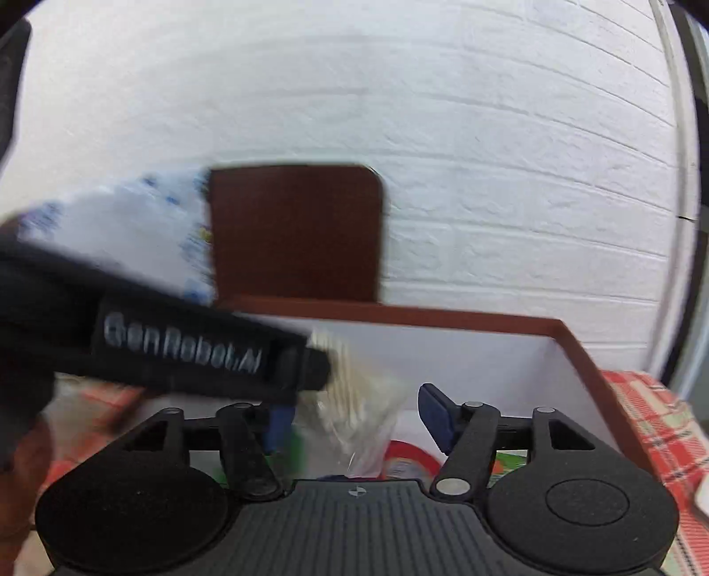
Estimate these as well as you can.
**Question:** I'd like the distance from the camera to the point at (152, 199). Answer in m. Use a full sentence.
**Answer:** From the lens, the point at (152, 199) is about 0.353 m away.

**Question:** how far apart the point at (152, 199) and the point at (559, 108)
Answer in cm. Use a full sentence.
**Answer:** The vector from the point at (152, 199) to the point at (559, 108) has a length of 54.3 cm.

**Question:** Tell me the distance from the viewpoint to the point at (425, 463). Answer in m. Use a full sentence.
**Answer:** Looking through the camera, the point at (425, 463) is about 0.217 m away.

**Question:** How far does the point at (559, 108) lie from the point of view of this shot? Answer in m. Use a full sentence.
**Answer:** From the viewpoint of this photo, the point at (559, 108) is 0.303 m away.

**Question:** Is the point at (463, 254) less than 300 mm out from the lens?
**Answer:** no

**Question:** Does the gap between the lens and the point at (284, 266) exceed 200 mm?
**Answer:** yes

